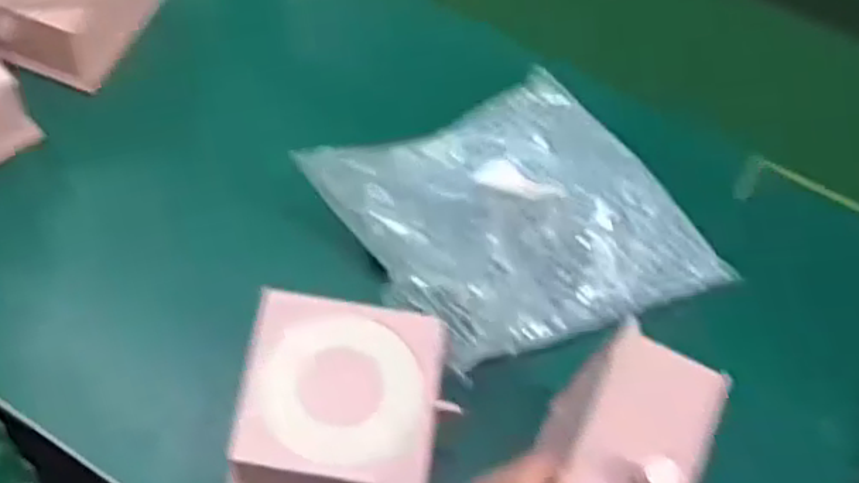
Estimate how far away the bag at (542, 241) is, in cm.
56.0
